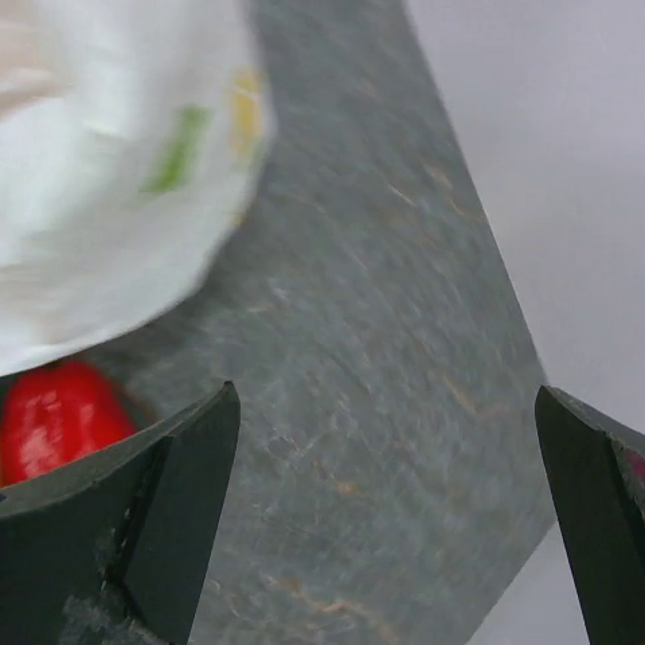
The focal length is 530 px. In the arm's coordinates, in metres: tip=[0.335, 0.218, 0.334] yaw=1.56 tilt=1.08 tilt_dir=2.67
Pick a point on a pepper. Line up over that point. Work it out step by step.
Pepper: at (54, 415)
Where the gripper would land: (120, 368)
Error right in the picture: about -0.051 m
Error up in the picture: about -0.025 m
Picture right, in the arm's axes = (cos(yaw), sin(yaw)) = (cos(1.56), sin(1.56)) = (0.011, 1.000)
Picture up, in the arm's axes = (-sin(yaw), cos(yaw)) = (-1.000, 0.011)
Move = error right * picture right + error up * picture up = -0.051 * (0.011, 1.000) + (-0.025) * (-1.000, 0.011) = (0.024, -0.051) m
New position = tip + move = (0.335, 0.218) + (0.024, -0.051) = (0.359, 0.167) m
Length of the move = sqrt(0.024^2 + (-0.051)^2) = 0.056 m
Lined up already (within 0.02 m)? 0.056 >= 0.02, so no
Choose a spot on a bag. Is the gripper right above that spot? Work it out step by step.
Bag: at (86, 175)
Where the gripper would land: (120, 368)
Error right in the picture: about -0.049 m
Error up in the picture: about 0.097 m
Picture right, in the arm's axes = (cos(yaw), sin(yaw)) = (cos(1.56), sin(1.56)) = (0.011, 1.000)
Picture up, in the arm's axes = (-sin(yaw), cos(yaw)) = (-1.000, 0.011)
Move = error right * picture right + error up * picture up = -0.049 * (0.011, 1.000) + 0.097 * (-1.000, 0.011) = (-0.098, -0.048) m
New position = tip + move = (0.335, 0.218) + (-0.098, -0.048) = (0.237, 0.170) m
Length of the move = sqrt((-0.098)^2 + (-0.048)^2) = 0.109 m
Lined up (within 0.02 m)? 0.109 >= 0.02, so no
